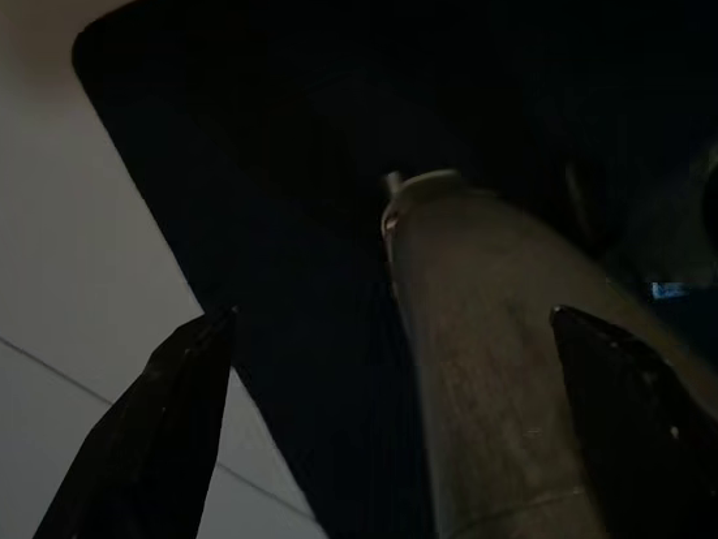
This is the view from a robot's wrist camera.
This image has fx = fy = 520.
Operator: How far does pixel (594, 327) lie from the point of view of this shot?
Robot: Approximately 9.4 cm
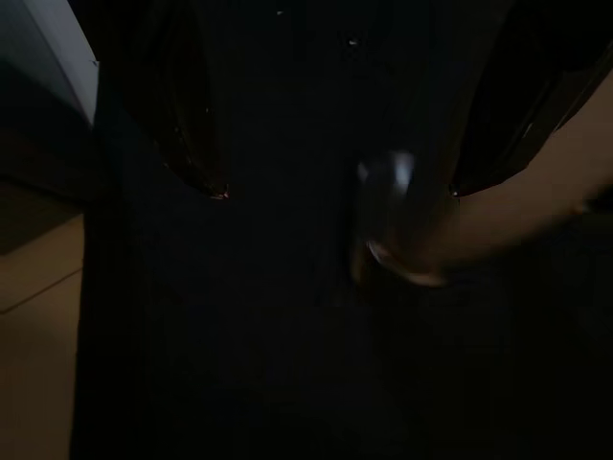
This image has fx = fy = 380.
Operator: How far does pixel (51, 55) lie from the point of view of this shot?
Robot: Approximately 73.7 cm
